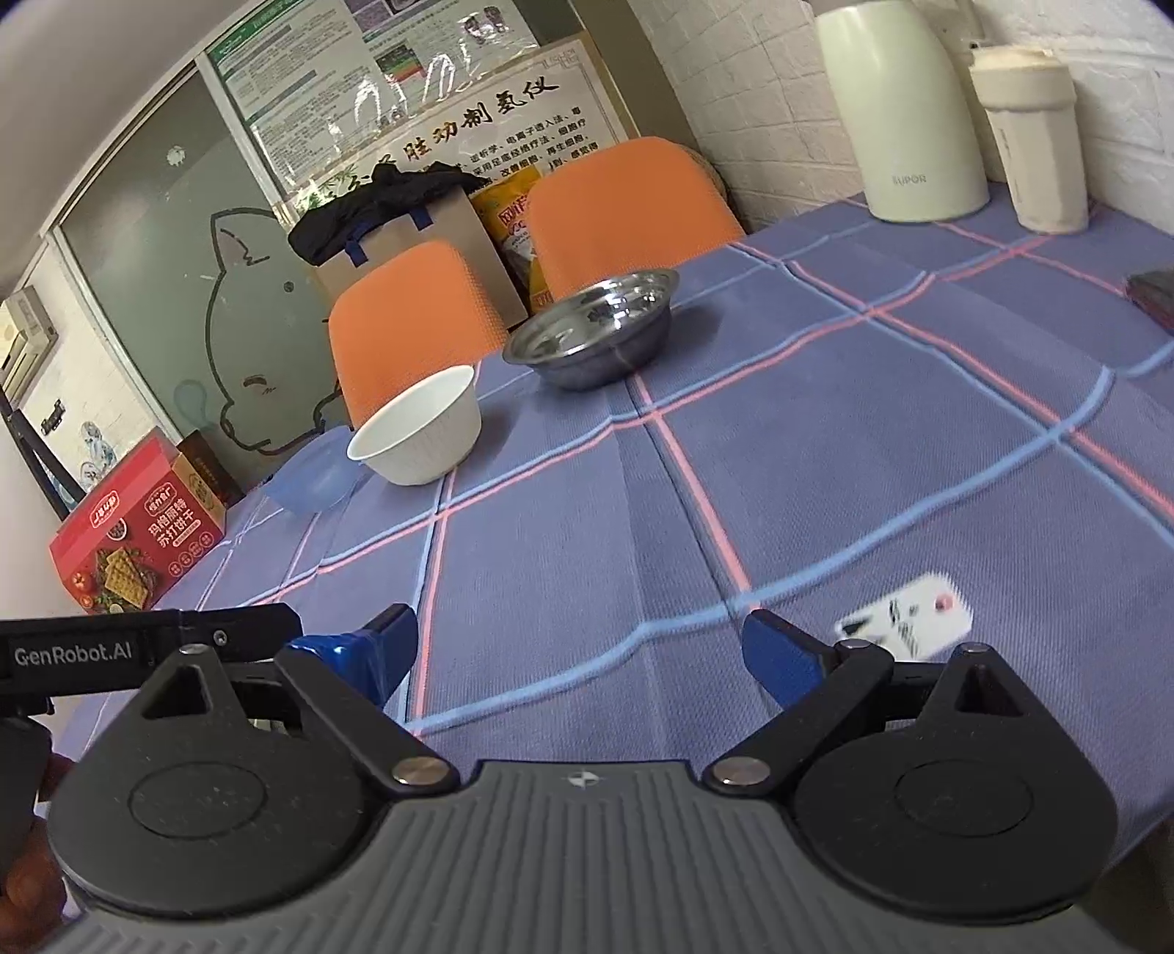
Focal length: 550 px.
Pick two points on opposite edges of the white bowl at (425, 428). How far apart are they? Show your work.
True size ≈ 9.0 cm
Edge pixels: (374, 470), (475, 394)
Size in pixels = √((475 − 374)² + (470 − 394)²) = 126 px
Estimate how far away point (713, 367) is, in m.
0.336
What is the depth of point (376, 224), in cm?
110.9
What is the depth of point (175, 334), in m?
1.374
